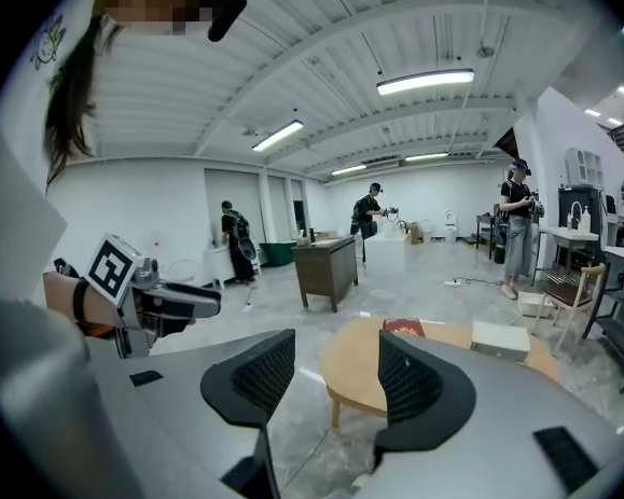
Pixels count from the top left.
Query: Is point (348, 110) farther from the camera than point (474, 292), or is it the other way around?
a) point (474, 292)
b) point (348, 110)
Result: b
Query: Has point (317, 255) got more than 0.77 meters of space between it and the camera?
a) Yes
b) No
Result: a
Query: Quick one: depth of point (447, 135)?
a) 4.51 meters
b) 2.69 meters
Result: b
Query: Point (435, 233) vs point (347, 257): is the first one nearer the camera?
a) No
b) Yes
Result: a
Query: how far is it point (246, 153) to point (474, 292)
a) 0.89 meters
b) 2.88 meters
c) 1.60 meters
d) 5.16 meters
Result: d
Query: Estimate how far from the lens point (246, 153) is.
a) 3.63 meters
b) 2.55 meters
c) 5.15 meters
Result: a
Query: What's the spatial distance between point (348, 110) and point (447, 135)?
a) 2.72 meters
b) 10.20 meters
c) 5.27 meters
d) 19.76 meters
Result: a
